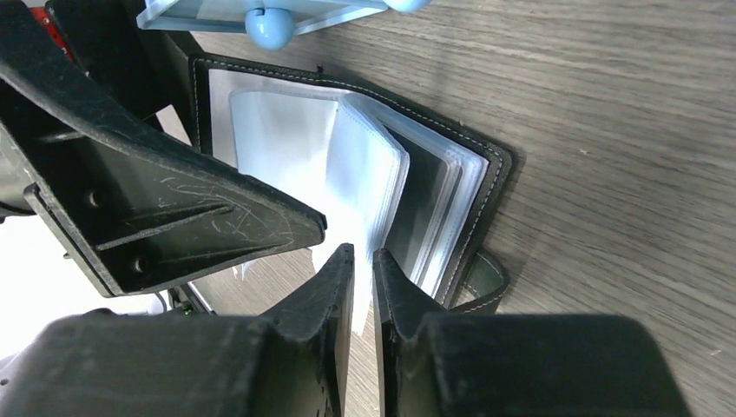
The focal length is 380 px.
Judging from the image, how far is the dark card at (425,200) from the card holder at (486,174)? The dark card at (425,200) and the card holder at (486,174) sit about 2.6 cm from each other.
Judging from the image, how far is point (133,182) from point (674,157)? Point (133,182) and point (674,157) sit about 16.7 cm from each other.
Judging from the image, how far is point (100,109) from point (598,21)? Point (100,109) and point (598,21) sit about 15.0 cm from each other.
Judging from the image, how far is point (167,93) from point (483,121)? Point (167,93) and point (483,121) sit about 15.0 cm from each other.
What is the distance between the camera and the card holder at (486,174)? The camera sees the card holder at (486,174) at a depth of 13.4 cm.
Point (598,21) or the dark card at (425,200), which one's closer? In this photo, of the dark card at (425,200) and point (598,21), the one closer to the camera is point (598,21).
Figure out whether point (133,182) or point (674,157) is nearer the camera. Comparing point (674,157) and point (133,182), the smaller distance from the camera belongs to point (674,157).
